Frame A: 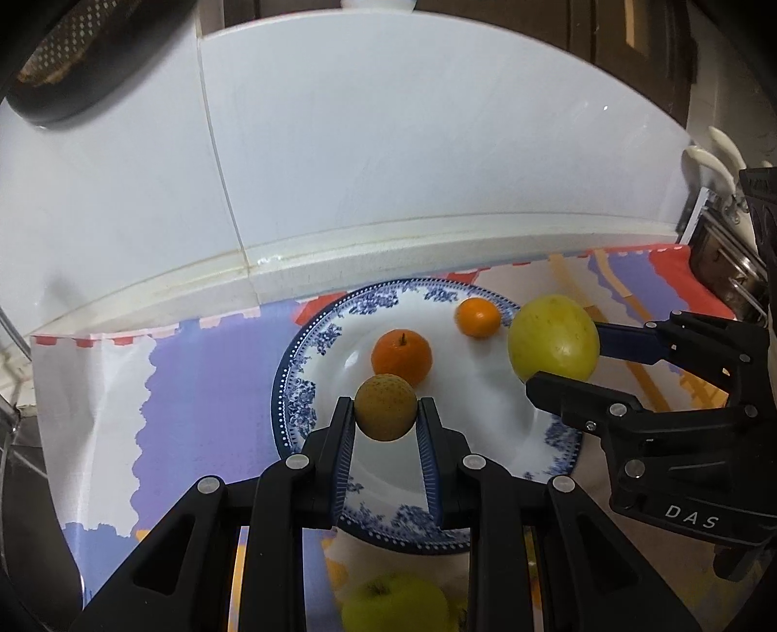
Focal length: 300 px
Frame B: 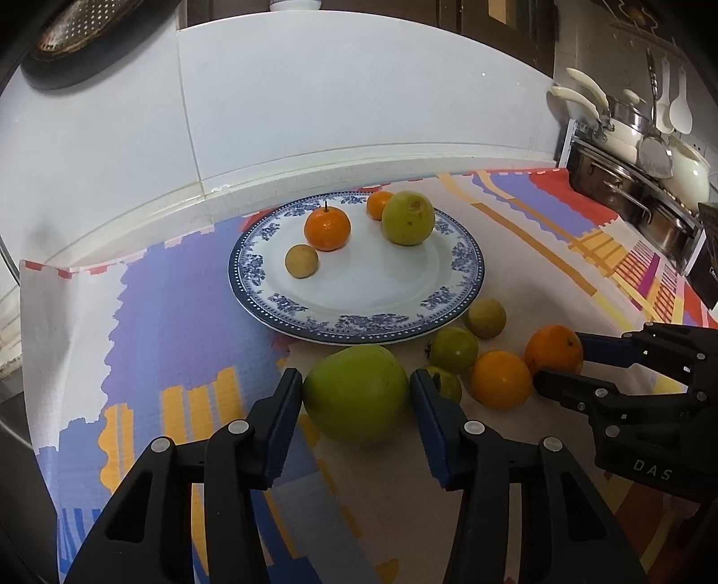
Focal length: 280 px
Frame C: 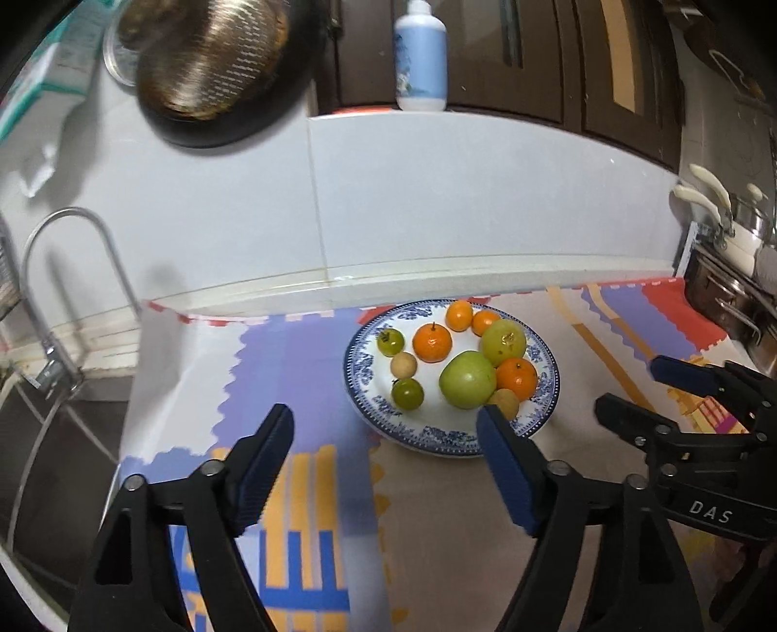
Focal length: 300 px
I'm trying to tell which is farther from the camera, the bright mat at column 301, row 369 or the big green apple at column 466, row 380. the bright mat
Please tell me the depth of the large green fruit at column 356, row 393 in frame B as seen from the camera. ~9.9 centimetres
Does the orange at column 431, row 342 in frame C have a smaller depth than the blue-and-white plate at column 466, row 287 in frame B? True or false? false
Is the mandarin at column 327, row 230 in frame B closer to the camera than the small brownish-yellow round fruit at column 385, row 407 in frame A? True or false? false
